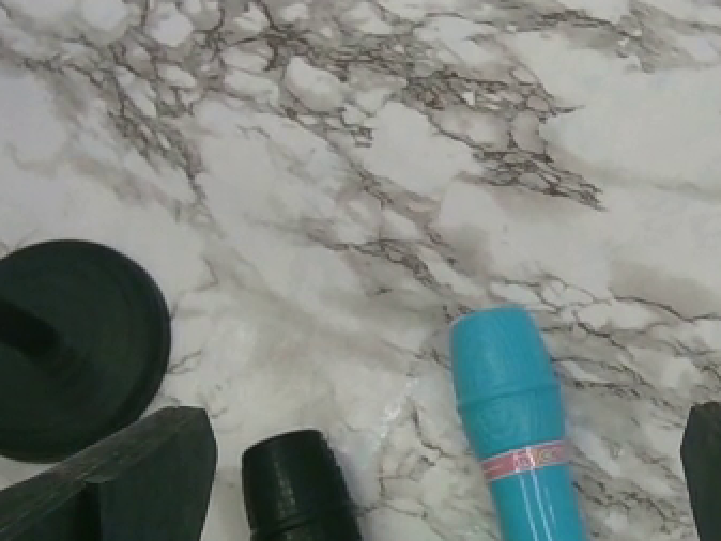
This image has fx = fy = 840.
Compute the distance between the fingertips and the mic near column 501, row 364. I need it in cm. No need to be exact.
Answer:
20
